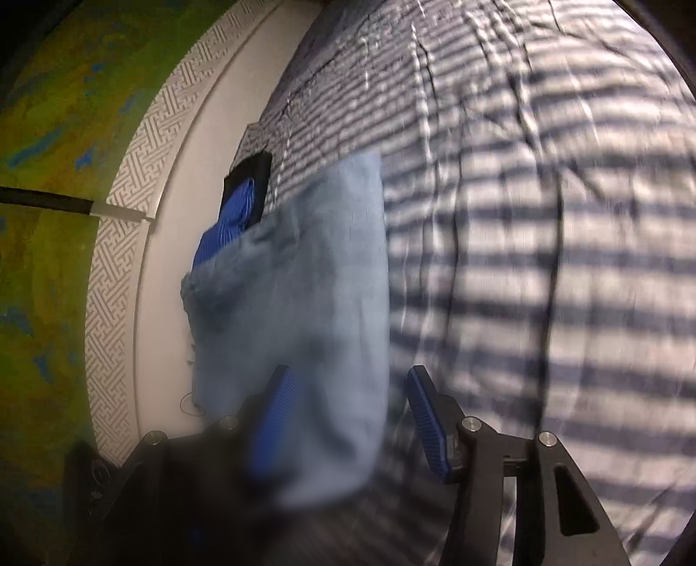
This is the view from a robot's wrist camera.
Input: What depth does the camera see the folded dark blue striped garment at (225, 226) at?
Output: 37.0 centimetres
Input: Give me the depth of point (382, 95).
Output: 20.7 centimetres
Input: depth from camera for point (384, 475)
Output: 13.4 centimetres
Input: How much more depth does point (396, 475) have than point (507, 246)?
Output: 2.2 centimetres
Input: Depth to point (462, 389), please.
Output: 11.2 centimetres
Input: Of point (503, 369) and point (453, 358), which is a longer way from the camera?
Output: point (453, 358)
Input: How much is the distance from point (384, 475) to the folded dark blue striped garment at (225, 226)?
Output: 38.4 centimetres
